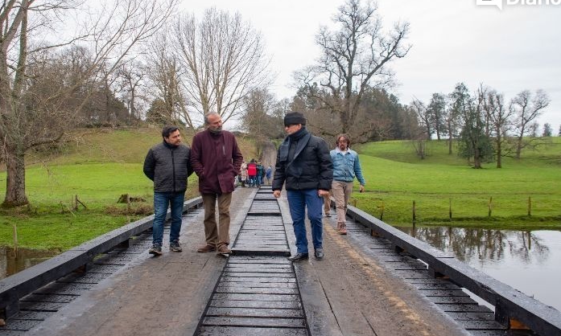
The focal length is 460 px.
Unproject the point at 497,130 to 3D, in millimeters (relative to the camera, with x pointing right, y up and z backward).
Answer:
(28976, 5053, -63598)

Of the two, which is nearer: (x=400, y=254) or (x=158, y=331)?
(x=158, y=331)

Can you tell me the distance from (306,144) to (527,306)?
10.8 feet

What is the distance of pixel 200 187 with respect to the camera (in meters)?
6.56

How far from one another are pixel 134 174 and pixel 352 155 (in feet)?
118

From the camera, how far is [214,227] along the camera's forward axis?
6.72m

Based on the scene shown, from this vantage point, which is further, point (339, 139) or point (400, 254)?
point (339, 139)

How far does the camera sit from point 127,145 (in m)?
61.2

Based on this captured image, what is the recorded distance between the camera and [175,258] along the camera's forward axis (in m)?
6.27

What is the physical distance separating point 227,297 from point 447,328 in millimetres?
2069

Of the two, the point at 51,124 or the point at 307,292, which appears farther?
the point at 51,124

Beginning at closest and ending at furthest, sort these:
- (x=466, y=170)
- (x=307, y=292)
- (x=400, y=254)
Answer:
(x=307, y=292) → (x=400, y=254) → (x=466, y=170)

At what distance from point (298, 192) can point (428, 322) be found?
274 centimetres

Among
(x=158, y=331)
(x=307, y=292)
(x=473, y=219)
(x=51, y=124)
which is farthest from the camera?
(x=473, y=219)

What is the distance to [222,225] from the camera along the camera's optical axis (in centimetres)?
644

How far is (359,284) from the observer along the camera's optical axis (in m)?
5.15

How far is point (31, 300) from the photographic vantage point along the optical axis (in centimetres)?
448

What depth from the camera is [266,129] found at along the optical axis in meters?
50.9

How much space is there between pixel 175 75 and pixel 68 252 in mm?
22739

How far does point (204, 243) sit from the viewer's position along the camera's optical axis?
754 centimetres

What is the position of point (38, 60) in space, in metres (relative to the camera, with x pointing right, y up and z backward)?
(-7.57, 3.36, -13.92)

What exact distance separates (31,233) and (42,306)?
34.2 ft

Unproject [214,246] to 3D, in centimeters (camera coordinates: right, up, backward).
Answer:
(-98, -115, -677)
